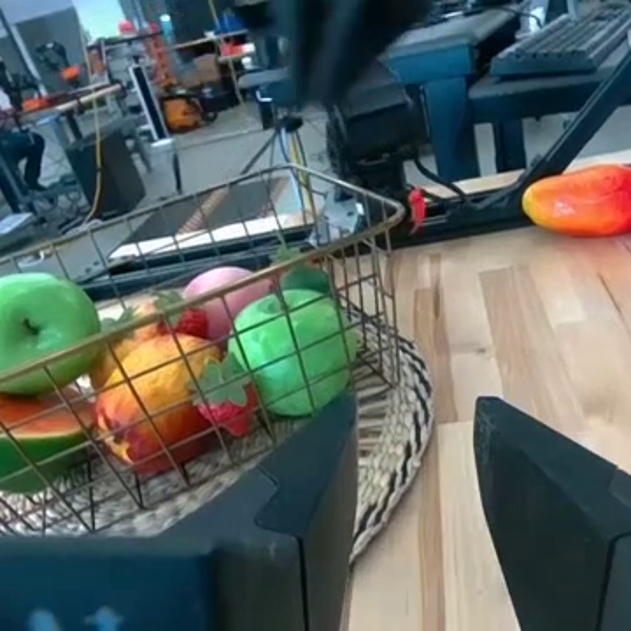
Identify whether the red-and-yellow fruit located at (598, 198) is left or right of the gripper in the image.
Answer: right
